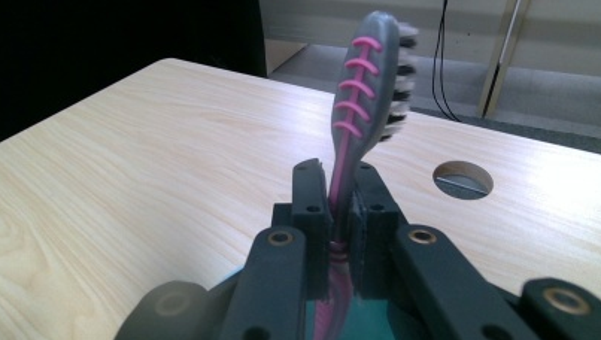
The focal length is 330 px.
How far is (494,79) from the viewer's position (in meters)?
1.239

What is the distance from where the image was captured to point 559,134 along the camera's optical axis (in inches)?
47.87

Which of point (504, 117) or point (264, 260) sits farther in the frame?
point (504, 117)

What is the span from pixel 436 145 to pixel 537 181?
0.091 metres

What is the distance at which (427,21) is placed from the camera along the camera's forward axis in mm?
1229

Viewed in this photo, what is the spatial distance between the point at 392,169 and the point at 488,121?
4.037 feet

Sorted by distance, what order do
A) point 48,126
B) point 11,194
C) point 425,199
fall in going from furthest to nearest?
1. point 48,126
2. point 11,194
3. point 425,199

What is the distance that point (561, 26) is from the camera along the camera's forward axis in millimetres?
1035

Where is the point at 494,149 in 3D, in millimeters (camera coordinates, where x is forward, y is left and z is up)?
(311, -188, 20)

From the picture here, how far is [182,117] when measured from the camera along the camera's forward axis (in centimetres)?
43.7

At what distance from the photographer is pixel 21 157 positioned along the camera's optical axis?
0.420m

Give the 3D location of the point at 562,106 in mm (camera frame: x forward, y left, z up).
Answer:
(1325, -1089, 263)

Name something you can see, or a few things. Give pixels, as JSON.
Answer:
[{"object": "toothbrush", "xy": [370, 78]}]

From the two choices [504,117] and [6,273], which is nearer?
[6,273]

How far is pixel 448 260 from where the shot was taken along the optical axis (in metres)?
0.063

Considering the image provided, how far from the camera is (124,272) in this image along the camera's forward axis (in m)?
0.264

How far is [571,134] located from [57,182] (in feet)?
5.100

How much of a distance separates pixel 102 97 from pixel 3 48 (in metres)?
0.533
